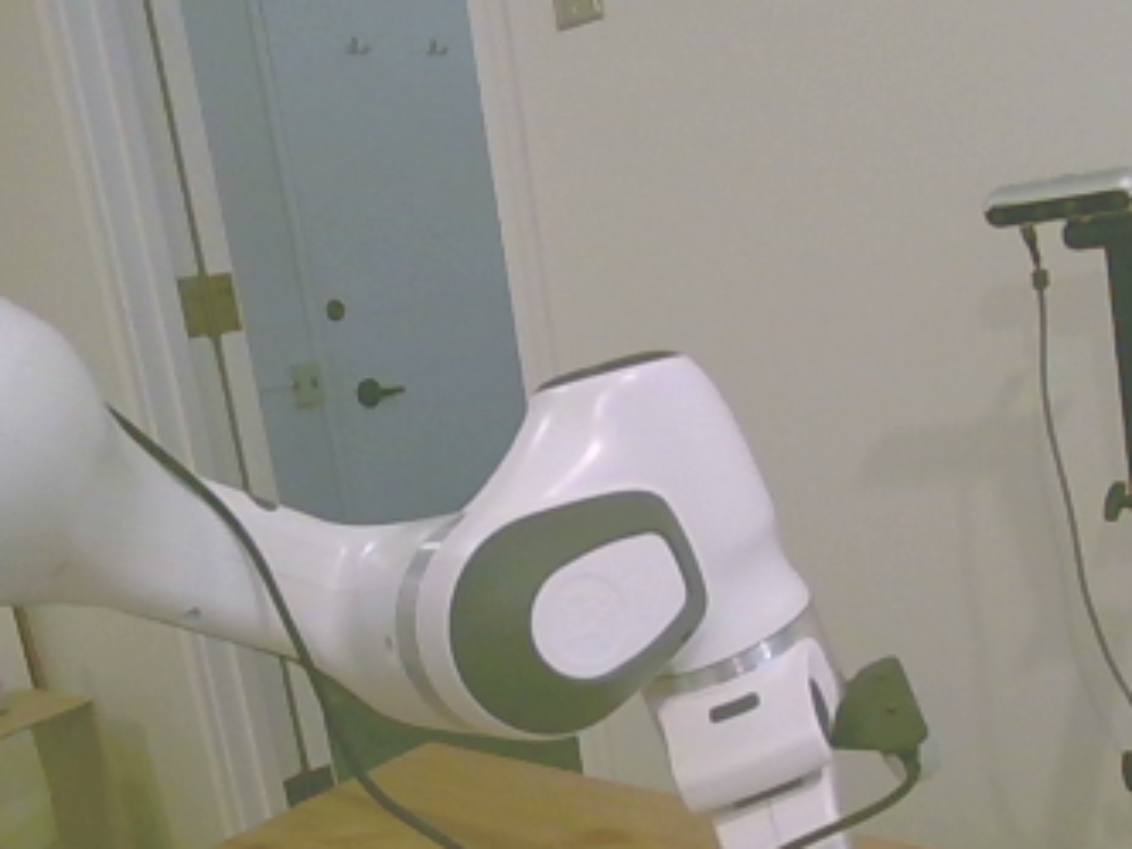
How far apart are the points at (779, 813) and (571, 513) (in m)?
0.144
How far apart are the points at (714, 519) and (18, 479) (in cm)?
26.2
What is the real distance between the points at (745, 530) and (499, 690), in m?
0.129
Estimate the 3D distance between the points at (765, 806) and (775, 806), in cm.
0.4
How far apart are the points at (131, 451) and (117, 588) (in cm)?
5.3
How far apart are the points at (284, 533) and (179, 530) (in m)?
0.047
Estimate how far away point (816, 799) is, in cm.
52.8
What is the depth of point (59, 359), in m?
0.427
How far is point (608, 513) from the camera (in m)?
0.515
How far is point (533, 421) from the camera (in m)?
0.551
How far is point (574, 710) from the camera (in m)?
0.510
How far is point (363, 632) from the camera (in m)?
0.566
